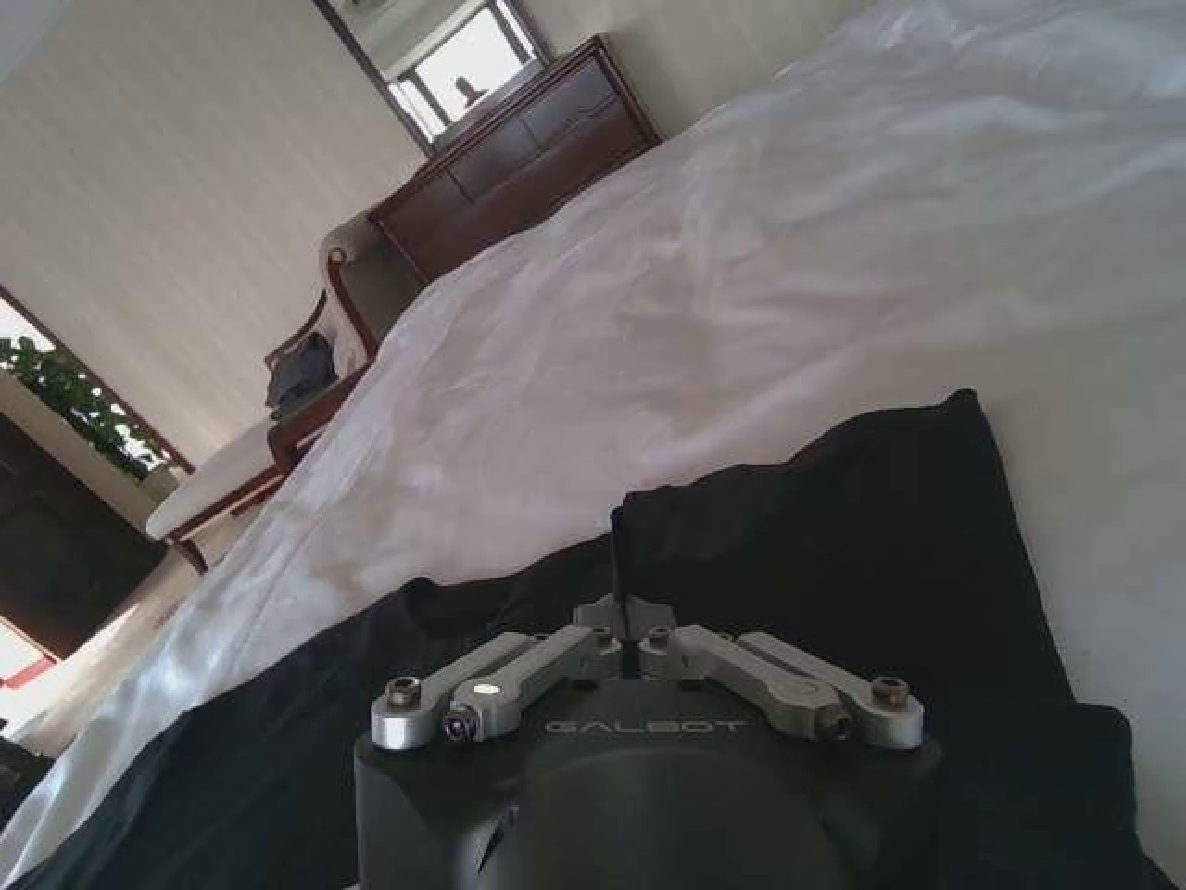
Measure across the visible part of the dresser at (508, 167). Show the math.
True size ≈ 111.6 cm
Edges: (395, 244), (627, 88)
Size in pixels = √((627 − 395)² + (244 − 88)²) = 280 px
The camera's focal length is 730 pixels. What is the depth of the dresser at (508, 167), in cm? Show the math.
Depth = focal length × true size / size in pixels = 730 × 111.6 / 280 = 291.0 cm
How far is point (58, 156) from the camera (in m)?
3.42
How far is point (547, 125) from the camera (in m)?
2.76
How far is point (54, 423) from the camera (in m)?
4.51
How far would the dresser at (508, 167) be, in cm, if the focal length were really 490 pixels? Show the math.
Depth = focal length × true size / size in pixels = 490 × 111.6 / 280 = 195.3 cm
